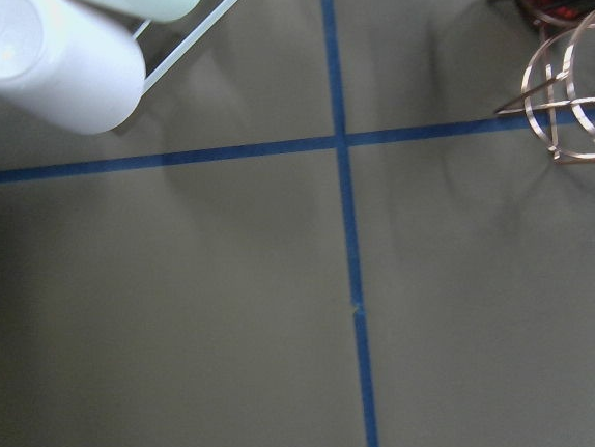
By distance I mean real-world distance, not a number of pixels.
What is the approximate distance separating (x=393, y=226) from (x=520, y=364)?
0.497ft

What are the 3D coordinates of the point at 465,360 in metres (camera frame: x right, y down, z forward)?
(0.136, 0.110, 0.385)

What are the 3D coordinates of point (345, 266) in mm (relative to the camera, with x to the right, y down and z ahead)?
(39, 34, 386)

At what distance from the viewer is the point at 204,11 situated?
0.377 meters

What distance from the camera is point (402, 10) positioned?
369mm

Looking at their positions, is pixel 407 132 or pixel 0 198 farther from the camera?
pixel 0 198

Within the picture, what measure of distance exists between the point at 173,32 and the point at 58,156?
13.6 centimetres

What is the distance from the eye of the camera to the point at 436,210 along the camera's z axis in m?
0.378

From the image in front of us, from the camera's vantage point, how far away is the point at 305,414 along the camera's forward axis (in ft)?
1.299

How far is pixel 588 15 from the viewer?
319 mm

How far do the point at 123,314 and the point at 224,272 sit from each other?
0.301ft

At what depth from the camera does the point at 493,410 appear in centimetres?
38.6

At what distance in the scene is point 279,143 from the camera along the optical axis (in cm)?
38.2

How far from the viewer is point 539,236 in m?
0.374

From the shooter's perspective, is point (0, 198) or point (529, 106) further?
point (0, 198)

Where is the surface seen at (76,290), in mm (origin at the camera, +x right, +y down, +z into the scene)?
(-183, 56, 401)

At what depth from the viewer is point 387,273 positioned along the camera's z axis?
38.4 centimetres

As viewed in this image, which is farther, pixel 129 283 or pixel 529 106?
pixel 129 283

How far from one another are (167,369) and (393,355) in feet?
0.613

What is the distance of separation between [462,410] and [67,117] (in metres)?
0.356

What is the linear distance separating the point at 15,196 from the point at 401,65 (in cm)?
32.8
